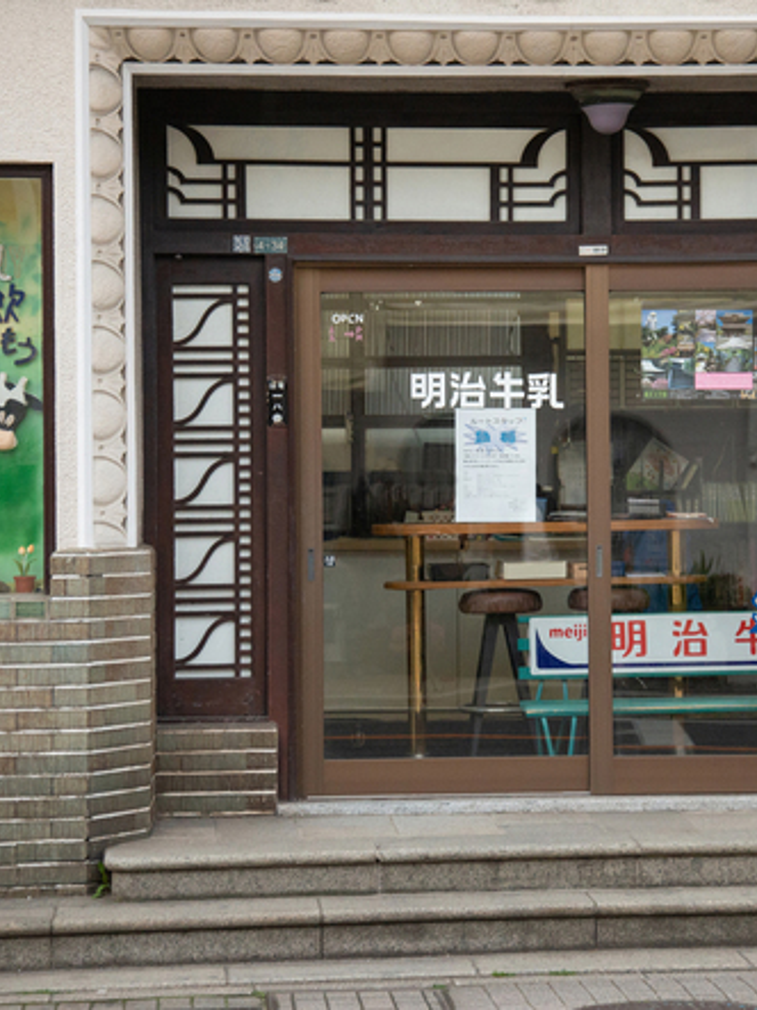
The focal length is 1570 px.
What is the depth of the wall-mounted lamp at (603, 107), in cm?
732.4
